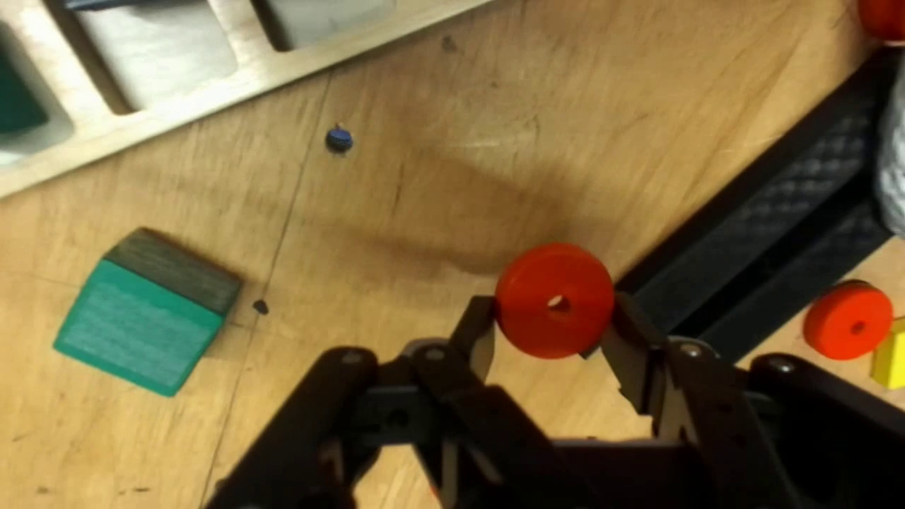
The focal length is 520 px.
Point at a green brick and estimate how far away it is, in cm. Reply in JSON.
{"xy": [143, 324], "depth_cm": 16.4}
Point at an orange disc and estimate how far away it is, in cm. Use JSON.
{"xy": [554, 287], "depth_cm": 15.4}
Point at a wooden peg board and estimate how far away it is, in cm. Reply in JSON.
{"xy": [130, 69], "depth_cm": 15.9}
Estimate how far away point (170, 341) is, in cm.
16.7
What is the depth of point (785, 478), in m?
0.078
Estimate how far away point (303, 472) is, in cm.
8.6
